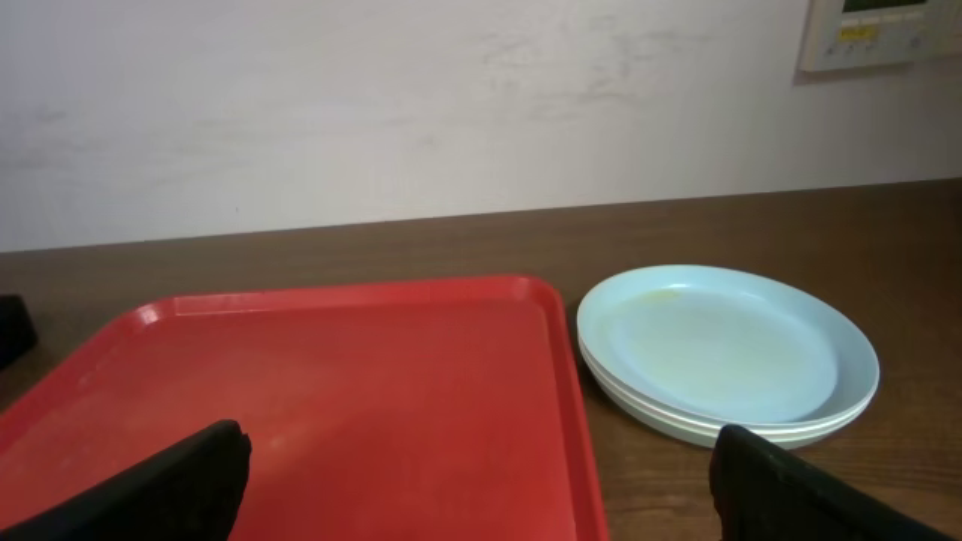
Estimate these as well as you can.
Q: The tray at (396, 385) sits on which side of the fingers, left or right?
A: left
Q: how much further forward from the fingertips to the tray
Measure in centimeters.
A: 21.9
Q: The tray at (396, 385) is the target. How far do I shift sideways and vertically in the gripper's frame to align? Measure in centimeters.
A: left: 6.1, then down: 15.6
